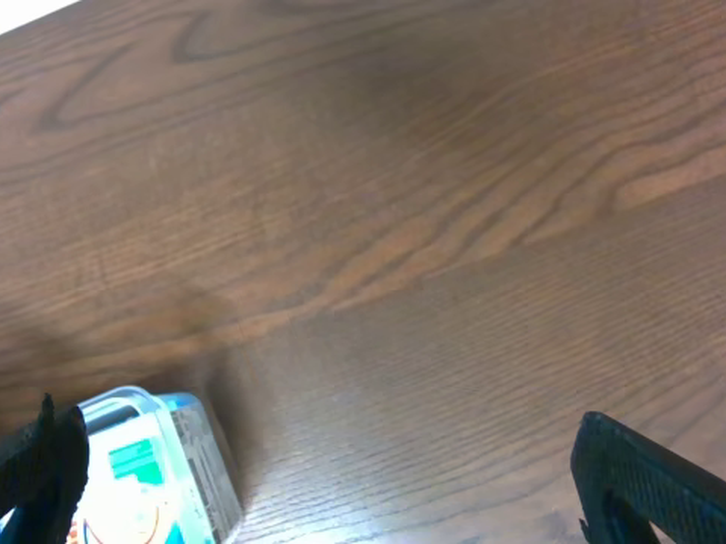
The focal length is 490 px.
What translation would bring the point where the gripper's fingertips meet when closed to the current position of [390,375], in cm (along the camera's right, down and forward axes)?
(2.7, 4.1, 26.7)

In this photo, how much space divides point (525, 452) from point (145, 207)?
34.5 centimetres

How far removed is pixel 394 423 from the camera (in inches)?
14.07

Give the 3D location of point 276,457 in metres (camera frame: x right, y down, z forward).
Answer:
(-0.065, 0.137, 0.360)

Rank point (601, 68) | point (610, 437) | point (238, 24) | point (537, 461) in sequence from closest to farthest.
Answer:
point (610, 437) < point (537, 461) < point (601, 68) < point (238, 24)

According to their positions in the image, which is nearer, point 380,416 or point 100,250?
point 380,416

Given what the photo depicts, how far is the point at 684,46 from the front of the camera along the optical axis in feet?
1.247

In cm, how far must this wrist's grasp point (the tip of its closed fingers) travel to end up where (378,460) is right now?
28.0

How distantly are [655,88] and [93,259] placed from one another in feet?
1.505

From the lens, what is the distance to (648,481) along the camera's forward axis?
7.8 cm

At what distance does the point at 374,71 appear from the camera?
39.5 cm

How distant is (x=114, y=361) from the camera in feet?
1.240

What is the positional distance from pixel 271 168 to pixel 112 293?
0.165m

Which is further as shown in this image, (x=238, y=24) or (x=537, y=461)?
(x=238, y=24)

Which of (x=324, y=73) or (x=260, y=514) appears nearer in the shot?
(x=260, y=514)

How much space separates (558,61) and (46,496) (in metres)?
0.419

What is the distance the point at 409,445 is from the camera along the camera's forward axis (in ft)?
1.163

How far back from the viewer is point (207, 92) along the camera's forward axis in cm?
40.4

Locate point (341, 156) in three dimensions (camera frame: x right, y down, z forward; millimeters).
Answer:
(-18, -91, 387)

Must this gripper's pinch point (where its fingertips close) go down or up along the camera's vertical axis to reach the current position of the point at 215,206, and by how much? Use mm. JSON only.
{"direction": "up", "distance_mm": 88}

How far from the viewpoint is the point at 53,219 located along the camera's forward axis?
39.8 cm

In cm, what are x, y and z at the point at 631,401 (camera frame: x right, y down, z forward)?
(18.4, 8.9, 34.8)

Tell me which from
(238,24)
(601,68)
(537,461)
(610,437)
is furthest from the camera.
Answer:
(238,24)

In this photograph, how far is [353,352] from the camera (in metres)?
0.366

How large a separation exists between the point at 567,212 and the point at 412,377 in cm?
16.6

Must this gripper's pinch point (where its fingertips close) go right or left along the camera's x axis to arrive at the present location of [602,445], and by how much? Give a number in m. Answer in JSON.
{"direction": "right", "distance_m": 0.049}

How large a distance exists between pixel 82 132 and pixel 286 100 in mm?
182
